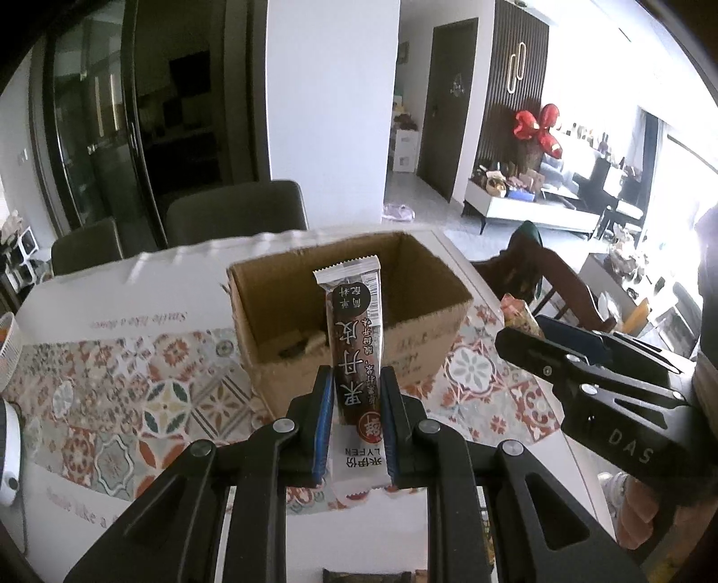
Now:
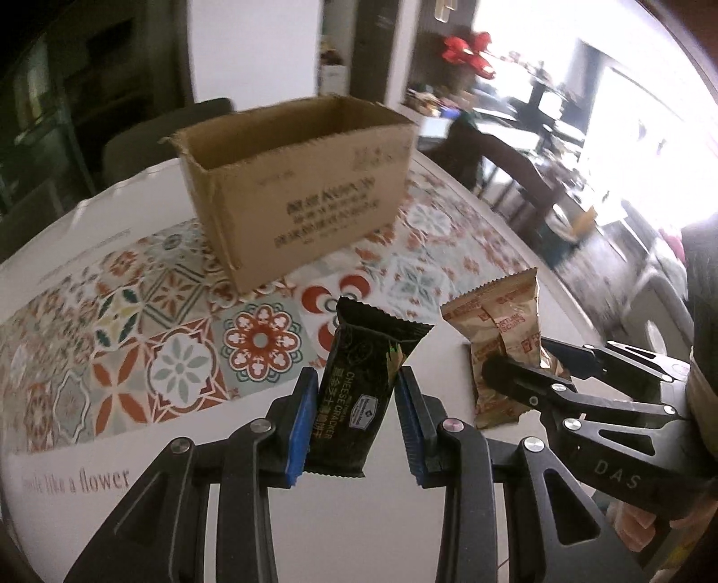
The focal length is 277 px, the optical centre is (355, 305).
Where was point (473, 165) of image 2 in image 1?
[532, 281]
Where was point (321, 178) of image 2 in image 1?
hidden
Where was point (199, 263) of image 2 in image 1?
[247, 383]
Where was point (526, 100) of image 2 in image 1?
[589, 176]
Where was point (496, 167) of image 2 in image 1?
[554, 289]
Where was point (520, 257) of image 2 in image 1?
[550, 412]
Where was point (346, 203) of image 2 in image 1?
hidden
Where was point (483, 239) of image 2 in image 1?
[518, 393]
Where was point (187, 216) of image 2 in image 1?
hidden
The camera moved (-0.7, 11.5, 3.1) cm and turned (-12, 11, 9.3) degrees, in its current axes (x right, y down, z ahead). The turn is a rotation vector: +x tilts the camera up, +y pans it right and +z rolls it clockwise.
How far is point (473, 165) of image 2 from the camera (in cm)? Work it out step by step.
Match in image 1: (532, 281)
Lens distortion: too large to triangulate
Estimated depth ≈ 61.9 cm
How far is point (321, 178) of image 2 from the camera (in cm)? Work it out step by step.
Match in image 1: hidden, so can't triangulate
Estimated depth ≈ 22.4 cm
